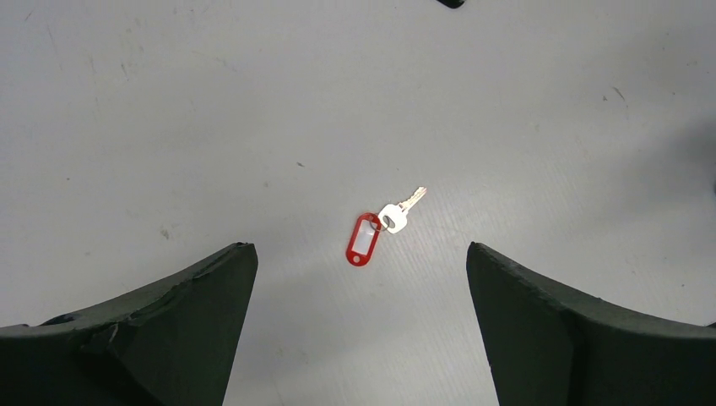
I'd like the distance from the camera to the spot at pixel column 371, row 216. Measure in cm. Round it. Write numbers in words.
Thirty-three centimetres.
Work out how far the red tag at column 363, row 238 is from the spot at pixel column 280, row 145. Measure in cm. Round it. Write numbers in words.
Eleven centimetres.
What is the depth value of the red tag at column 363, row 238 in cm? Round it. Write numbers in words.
Thirty-three centimetres.
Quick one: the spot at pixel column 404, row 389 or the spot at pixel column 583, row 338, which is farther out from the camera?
The spot at pixel column 404, row 389.
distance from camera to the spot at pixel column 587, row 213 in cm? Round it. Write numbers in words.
Thirty-four centimetres.
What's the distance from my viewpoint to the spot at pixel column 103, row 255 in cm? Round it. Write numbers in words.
Thirty-two centimetres.
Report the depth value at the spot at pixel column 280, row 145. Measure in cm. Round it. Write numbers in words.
Thirty-four centimetres.
